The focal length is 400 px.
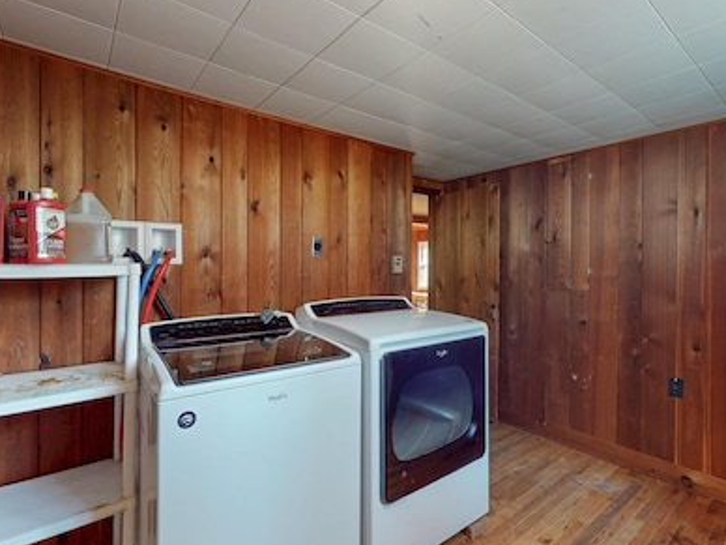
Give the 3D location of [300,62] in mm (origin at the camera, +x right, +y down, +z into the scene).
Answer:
(-239, -832, 1577)

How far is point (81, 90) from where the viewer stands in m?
1.64

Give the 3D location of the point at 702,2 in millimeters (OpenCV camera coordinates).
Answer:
(1022, -808, 1126)

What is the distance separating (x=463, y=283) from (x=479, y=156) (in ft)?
3.74

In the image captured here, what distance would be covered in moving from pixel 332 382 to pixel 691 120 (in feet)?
7.68

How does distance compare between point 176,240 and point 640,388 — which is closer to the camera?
point 176,240

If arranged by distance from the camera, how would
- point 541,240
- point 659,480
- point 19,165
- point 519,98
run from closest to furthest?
point 19,165 < point 519,98 < point 659,480 < point 541,240

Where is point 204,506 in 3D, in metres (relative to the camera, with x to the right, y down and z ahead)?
(-0.44, 0.65, 1.15)

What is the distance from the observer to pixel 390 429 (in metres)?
1.52

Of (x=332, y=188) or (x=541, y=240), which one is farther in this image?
(x=541, y=240)

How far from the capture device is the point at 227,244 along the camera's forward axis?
6.66 ft

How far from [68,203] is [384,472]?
5.29 ft

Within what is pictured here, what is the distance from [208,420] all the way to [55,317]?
90 centimetres

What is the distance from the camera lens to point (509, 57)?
4.83ft

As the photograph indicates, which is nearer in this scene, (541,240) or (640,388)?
(640,388)

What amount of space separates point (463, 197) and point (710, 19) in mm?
2271

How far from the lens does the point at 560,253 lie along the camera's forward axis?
2757 millimetres

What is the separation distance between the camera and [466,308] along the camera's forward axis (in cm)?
344

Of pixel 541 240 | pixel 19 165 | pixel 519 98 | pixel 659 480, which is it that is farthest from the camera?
pixel 541 240

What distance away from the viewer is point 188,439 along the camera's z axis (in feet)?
3.65

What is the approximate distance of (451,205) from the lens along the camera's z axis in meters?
3.56

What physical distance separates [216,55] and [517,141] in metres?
1.80

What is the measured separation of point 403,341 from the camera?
5.16 ft
